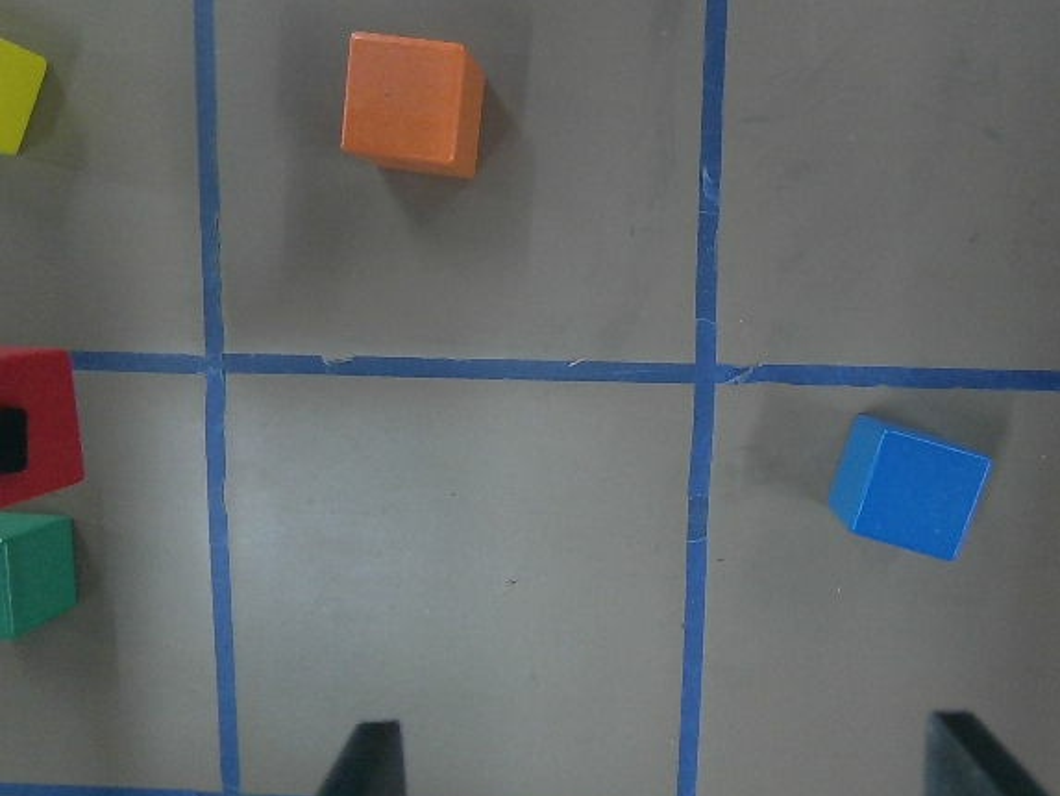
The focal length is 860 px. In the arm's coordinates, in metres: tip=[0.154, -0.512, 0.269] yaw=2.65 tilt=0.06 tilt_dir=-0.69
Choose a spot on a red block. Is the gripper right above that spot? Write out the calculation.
Red block: at (34, 374)
Going straight down, the gripper lands at: (652, 496)
Error right in the picture ≈ -0.214 m
Error up in the picture ≈ 0.068 m
Picture right, in the arm's axes = (cos(yaw), sin(yaw)) = (cos(2.65), sin(2.65)) = (-0.882, 0.472)
Picture up, in the arm's axes = (-sin(yaw), cos(yaw)) = (-0.472, -0.882)
Move = error right * picture right + error up * picture up = -0.214 * (-0.882, 0.472) + 0.068 * (-0.472, -0.882) = (0.157, -0.161) m
Goal = tip + move = (0.154, -0.512) + (0.157, -0.161) = (0.311, -0.673) m
Length of the move = sqrt(0.157^2 + (-0.161)^2) = 0.225 m
Lined up (within 0.02 m)? 0.225 >= 0.02, so no
